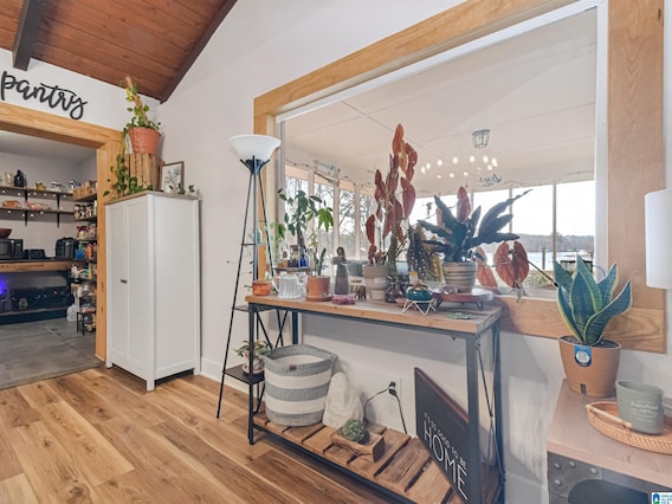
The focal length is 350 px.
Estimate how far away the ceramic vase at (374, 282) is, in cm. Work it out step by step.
Edges: (375, 264), (376, 301)
Real span ≈ 18.7 cm
Span in the image = √((376 − 375)² + (301 − 264)²) = 37 px
Depth = focal length × real span ÷ span in the image = 350 × 18.7 ÷ 37 = 176.9 cm
